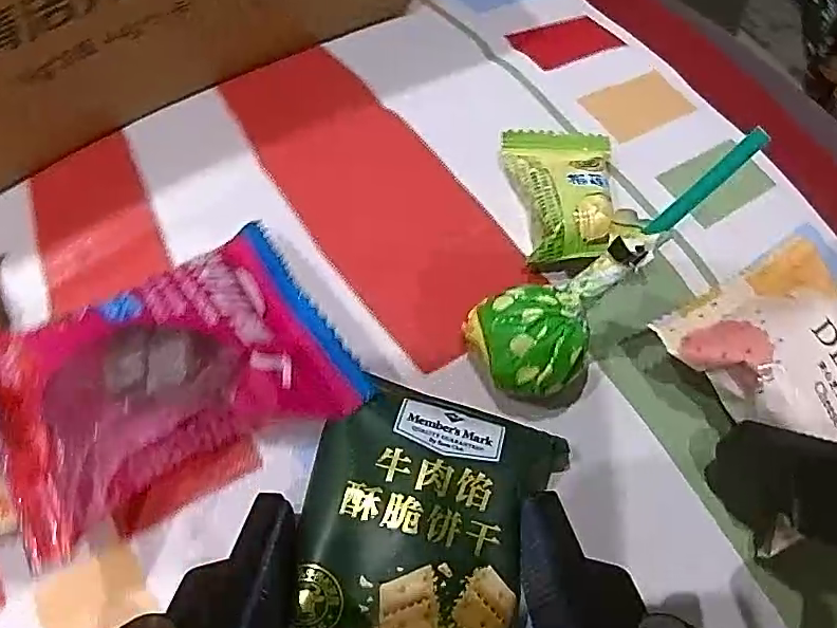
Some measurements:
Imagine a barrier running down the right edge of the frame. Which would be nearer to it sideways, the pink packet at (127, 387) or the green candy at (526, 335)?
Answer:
the green candy
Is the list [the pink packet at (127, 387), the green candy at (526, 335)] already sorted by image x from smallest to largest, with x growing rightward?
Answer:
yes
